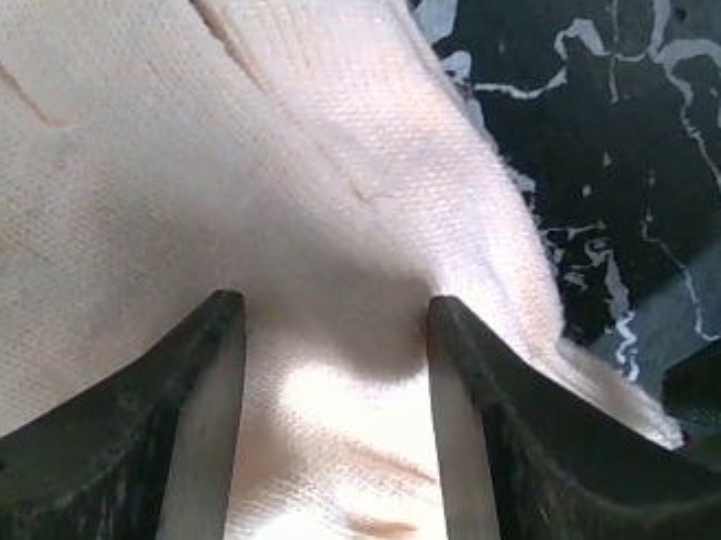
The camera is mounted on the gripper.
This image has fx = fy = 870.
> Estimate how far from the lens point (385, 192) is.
Roughly 14.4 centimetres from the viewpoint.
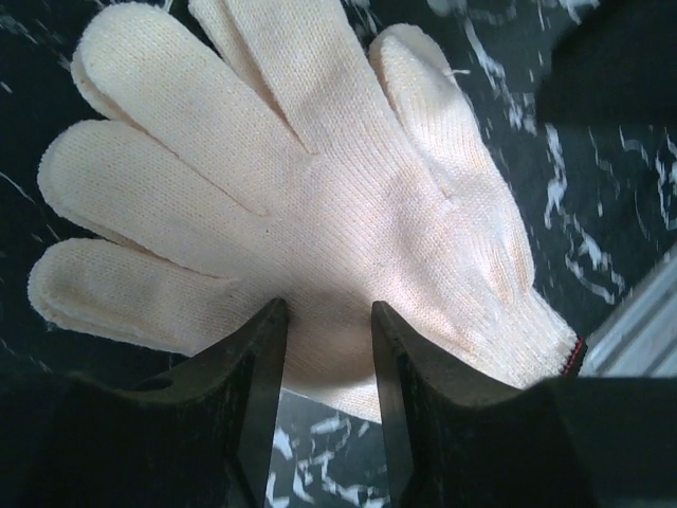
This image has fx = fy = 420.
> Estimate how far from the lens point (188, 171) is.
Roughly 12.9 centimetres from the viewpoint.
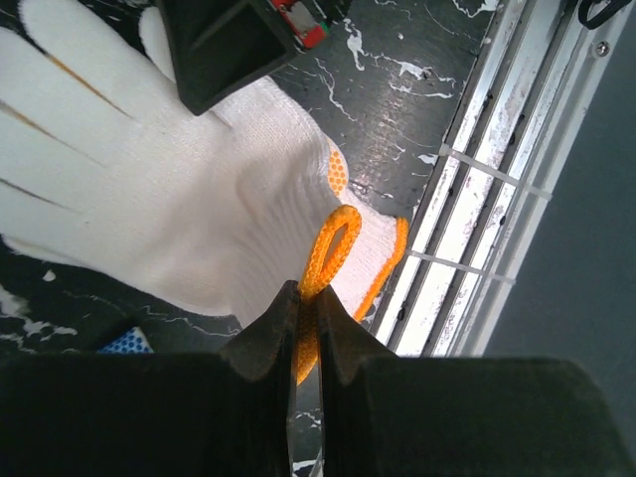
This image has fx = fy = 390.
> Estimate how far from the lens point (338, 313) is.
Roughly 10.8 centimetres from the viewpoint.
